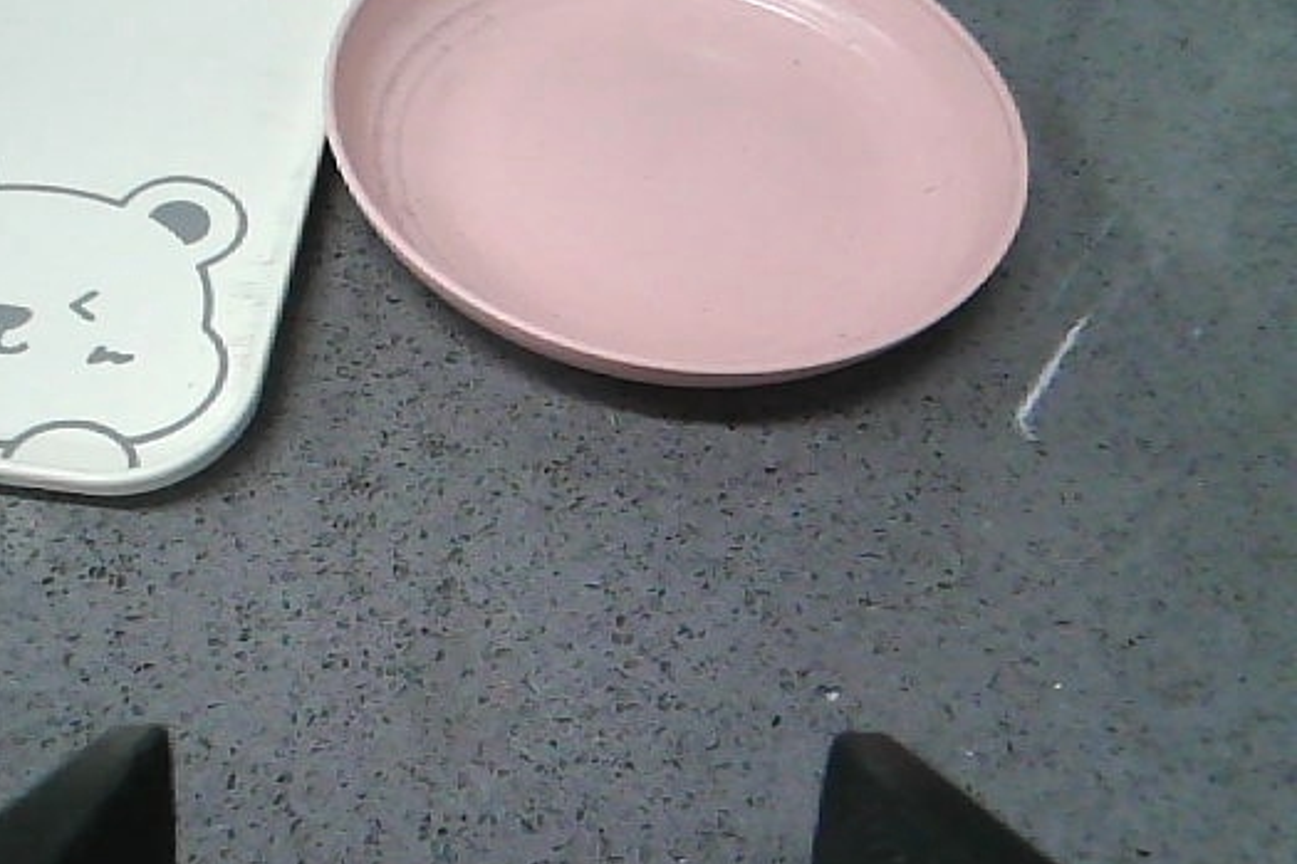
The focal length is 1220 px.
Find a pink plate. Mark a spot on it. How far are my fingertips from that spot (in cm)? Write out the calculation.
Where the fingertips would meet: at (507, 820), depth ~ 12.0 cm
Pink plate: at (679, 169), depth ~ 36.7 cm
Ahead = object depth - fingertip depth = 36.7 - 12.0 = 24.7 cm
Right of the fingertips ~ 5.1 cm
Down from the fingertips ~ -13.3 cm
Straight-line distance = sqrt(ahead**2 + right**2 + down**2) = sqrt(24.7**2 + 5.1**2 + (-13.3)**2) = 28.5 cm
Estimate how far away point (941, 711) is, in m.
0.282
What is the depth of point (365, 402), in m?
0.316
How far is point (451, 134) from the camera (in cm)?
36.6
